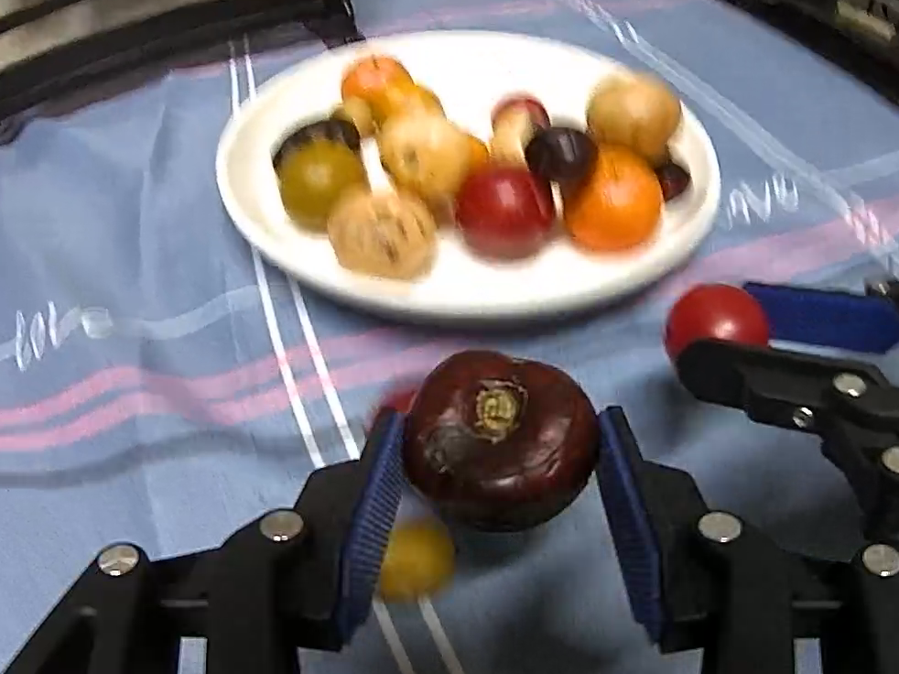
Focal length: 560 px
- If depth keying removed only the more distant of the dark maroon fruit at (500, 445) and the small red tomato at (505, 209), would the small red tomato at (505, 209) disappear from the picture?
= yes
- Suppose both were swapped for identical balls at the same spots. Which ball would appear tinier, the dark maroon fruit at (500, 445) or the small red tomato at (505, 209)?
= the small red tomato
